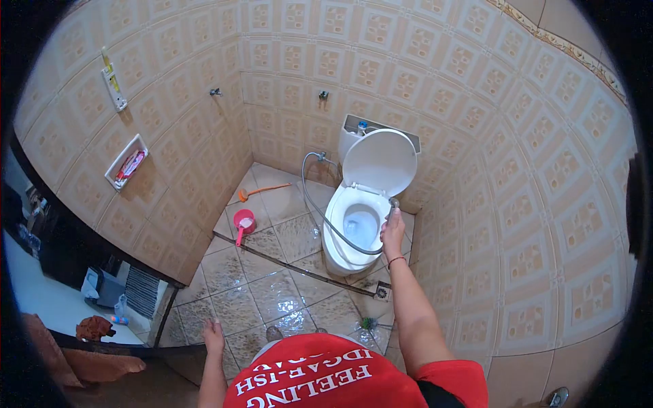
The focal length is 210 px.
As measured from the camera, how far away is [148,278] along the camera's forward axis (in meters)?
1.09

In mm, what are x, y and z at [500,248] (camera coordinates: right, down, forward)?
(667, 161, 561)

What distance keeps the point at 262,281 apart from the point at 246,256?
0.694ft

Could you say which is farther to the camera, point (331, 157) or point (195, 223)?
point (331, 157)

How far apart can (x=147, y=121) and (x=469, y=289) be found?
1494mm

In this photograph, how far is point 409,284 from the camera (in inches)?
16.95

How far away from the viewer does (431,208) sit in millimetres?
1339

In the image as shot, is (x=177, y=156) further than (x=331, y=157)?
No

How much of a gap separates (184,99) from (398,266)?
1.07m

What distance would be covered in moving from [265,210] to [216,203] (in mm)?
373

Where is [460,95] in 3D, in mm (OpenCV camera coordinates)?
(688, -547, 767)

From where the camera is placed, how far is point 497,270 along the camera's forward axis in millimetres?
535

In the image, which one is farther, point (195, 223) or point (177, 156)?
point (195, 223)

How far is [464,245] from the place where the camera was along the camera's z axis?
82.6 cm

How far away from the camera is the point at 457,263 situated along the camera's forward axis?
2.748ft

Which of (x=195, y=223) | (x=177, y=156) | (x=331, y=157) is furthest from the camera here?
(x=331, y=157)

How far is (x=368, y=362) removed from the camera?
0.800 feet

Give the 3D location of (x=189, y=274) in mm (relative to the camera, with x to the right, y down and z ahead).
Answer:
(-927, 478, 1181)

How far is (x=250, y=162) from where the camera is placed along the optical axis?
166.4cm

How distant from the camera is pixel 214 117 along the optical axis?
981mm

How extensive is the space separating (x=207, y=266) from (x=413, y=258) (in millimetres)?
1487

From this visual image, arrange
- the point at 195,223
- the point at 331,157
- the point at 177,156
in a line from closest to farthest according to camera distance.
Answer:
the point at 177,156 < the point at 195,223 < the point at 331,157

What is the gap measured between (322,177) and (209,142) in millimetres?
884
